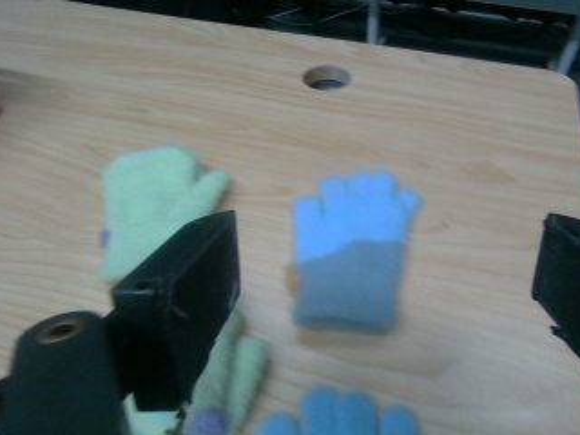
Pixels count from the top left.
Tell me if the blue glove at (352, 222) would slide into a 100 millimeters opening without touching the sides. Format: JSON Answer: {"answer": true}
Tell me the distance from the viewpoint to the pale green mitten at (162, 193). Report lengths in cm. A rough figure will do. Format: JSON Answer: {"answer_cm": 27}
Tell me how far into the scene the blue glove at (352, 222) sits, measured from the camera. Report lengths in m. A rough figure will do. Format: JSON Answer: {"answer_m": 0.26}
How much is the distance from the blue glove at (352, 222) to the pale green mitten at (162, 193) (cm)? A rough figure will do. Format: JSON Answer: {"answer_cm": 13}
